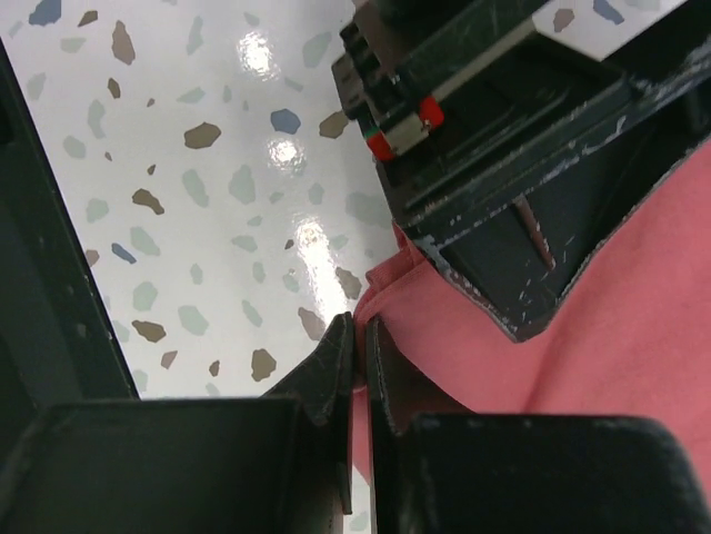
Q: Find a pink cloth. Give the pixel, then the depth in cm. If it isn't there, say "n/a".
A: (621, 334), 19.8 cm
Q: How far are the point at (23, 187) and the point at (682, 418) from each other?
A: About 36.2 cm.
